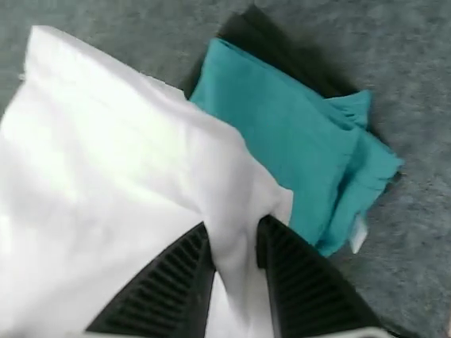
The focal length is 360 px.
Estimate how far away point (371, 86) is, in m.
0.249
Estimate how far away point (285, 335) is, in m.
0.082
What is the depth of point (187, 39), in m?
0.279
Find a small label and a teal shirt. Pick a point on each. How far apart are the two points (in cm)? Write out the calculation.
Small label: pixel (359, 232), depth ≈ 24.9 cm
Teal shirt: pixel (313, 142), depth ≈ 23.7 cm
Difference across the image ≈ 6.9 cm
Depth difference = 24.9 - 23.7 = 1.2 cm
Total distance = √(difference across the image² + depth difference²) = √(6.9² + 1.2²) = 7.0 cm
